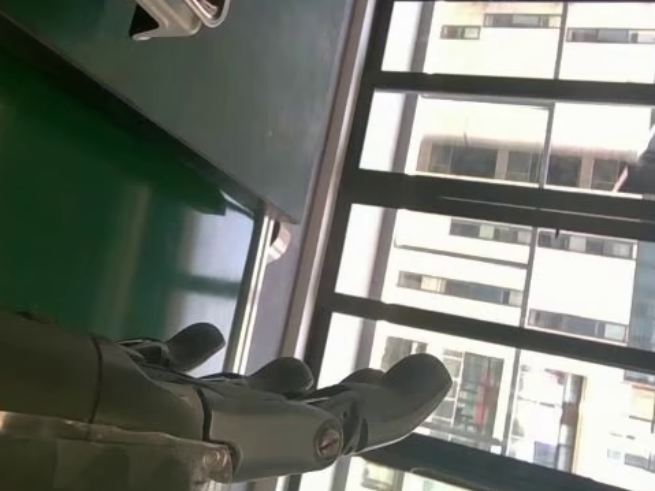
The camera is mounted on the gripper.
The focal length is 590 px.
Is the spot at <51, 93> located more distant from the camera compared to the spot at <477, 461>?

no

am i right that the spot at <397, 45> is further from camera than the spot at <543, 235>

yes

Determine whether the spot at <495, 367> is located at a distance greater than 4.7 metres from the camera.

no

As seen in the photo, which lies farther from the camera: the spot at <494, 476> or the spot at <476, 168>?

spot at <476, 168>

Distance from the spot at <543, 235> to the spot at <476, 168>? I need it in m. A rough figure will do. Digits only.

0.4

